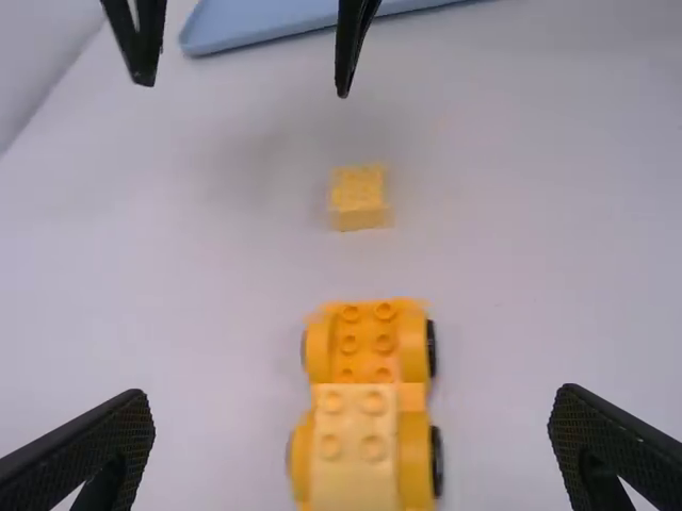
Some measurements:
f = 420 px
The loose block seen at (360,198) has a width of 3 centimetres.
As the crow flies, the pale yellow block seen at (353,452) to the loose block seen at (360,198) is 14 centimetres.
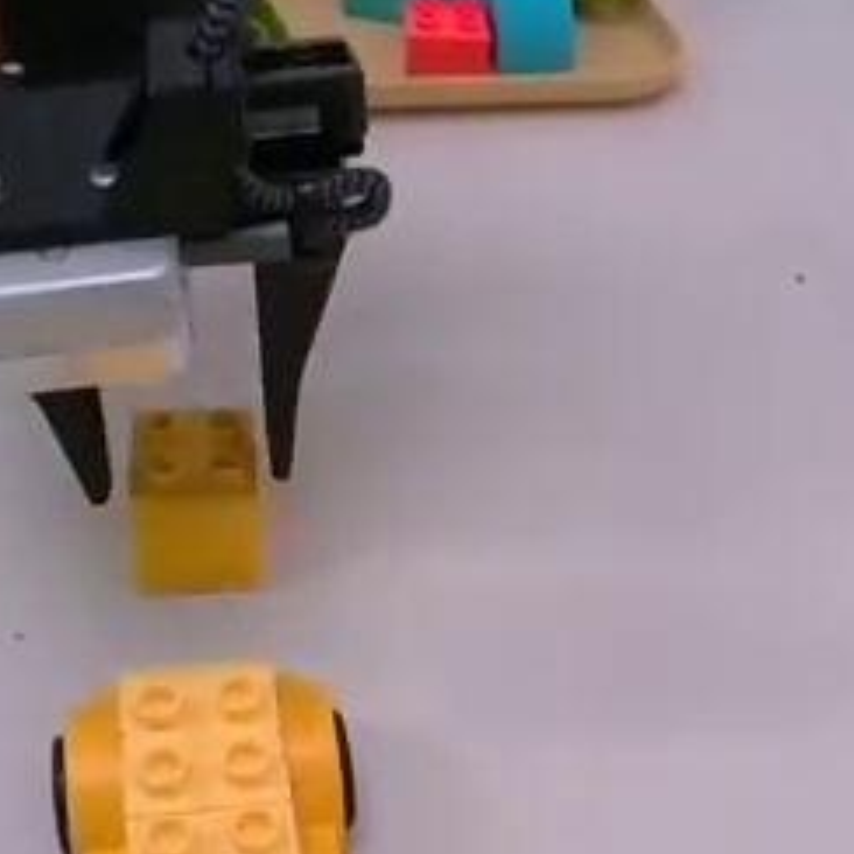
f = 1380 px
The block has a width of 3 centimetres.
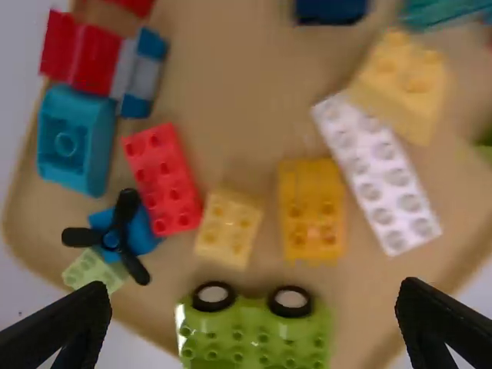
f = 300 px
The yellow-orange block seen at (312,210) has a width of 3 centimetres.
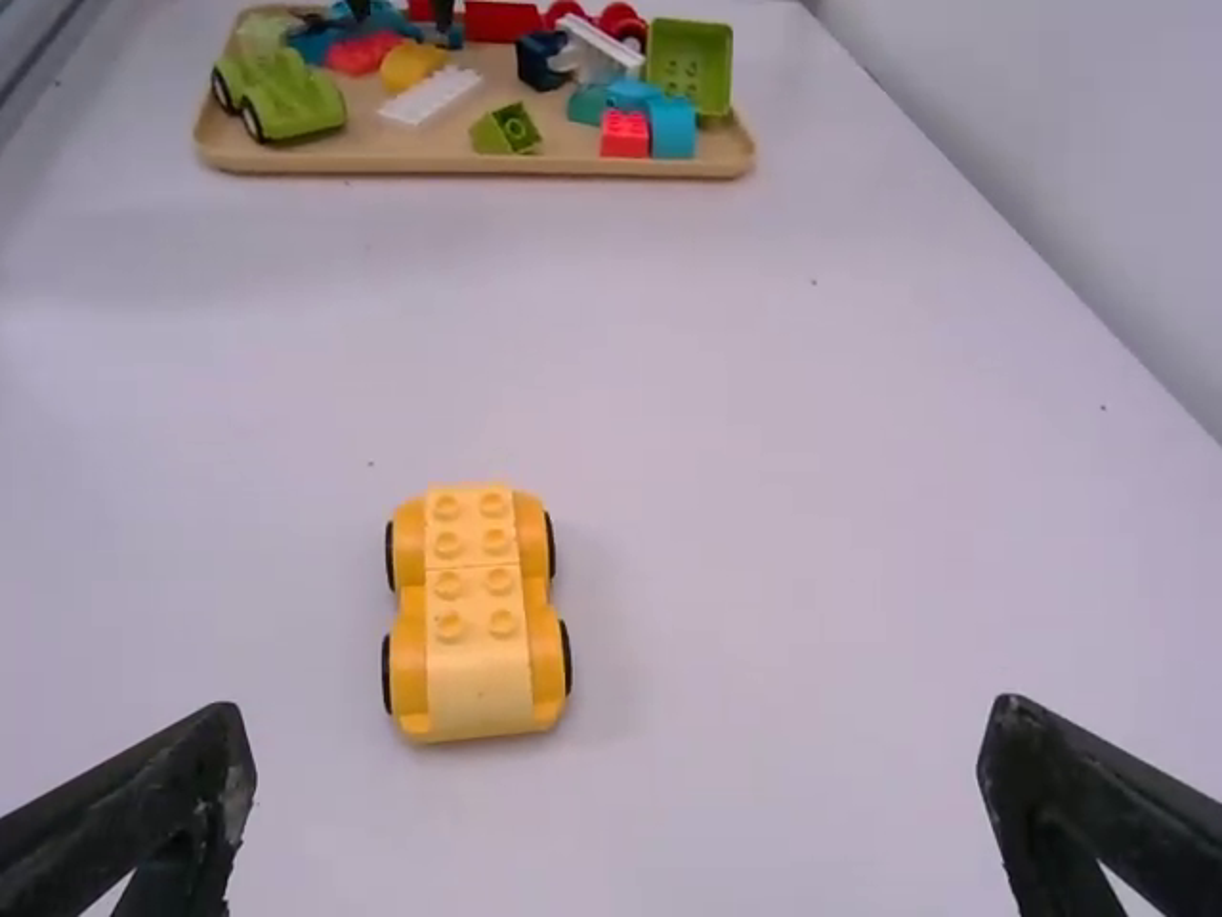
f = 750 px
The yellow car has a width of 6 centimetres.
